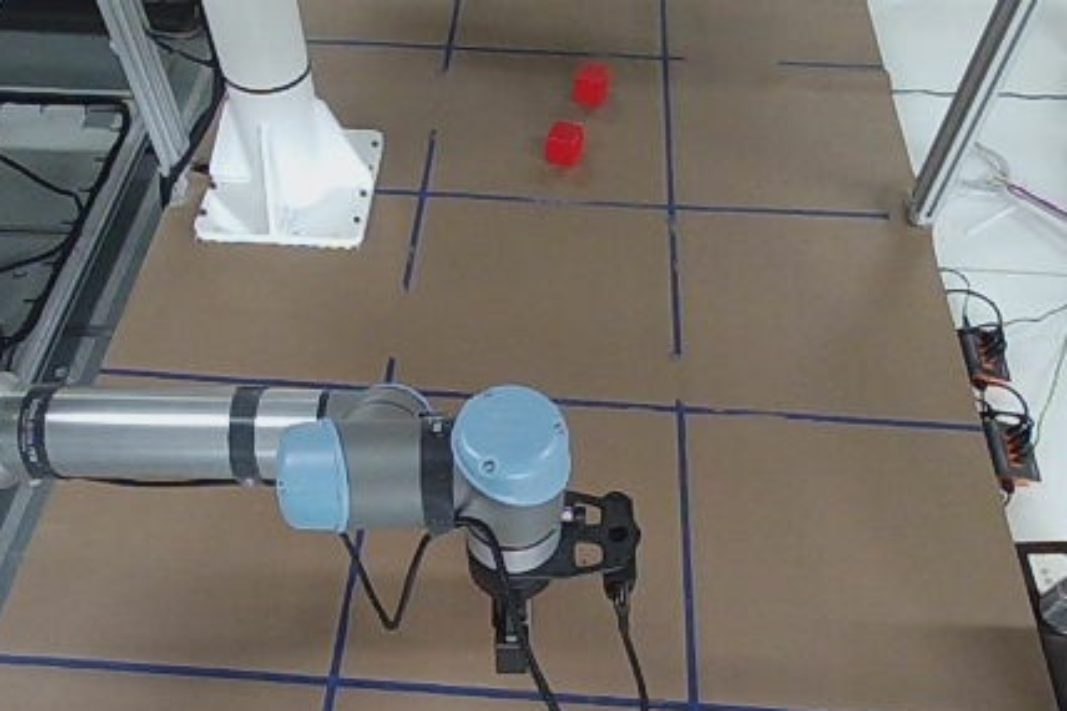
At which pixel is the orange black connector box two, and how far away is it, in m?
(1008, 432), 1.295 m
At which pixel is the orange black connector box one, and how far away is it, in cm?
(983, 345), 138.5 cm
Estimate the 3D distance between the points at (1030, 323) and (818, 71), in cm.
58.9
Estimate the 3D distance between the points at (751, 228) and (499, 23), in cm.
69.3
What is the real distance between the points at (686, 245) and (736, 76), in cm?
47.0
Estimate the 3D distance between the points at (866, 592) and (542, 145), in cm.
88.9
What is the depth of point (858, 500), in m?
1.161
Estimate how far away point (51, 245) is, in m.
2.443
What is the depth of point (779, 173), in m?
1.520
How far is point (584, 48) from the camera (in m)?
1.714
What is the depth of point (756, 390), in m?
1.259
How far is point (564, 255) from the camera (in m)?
1.405
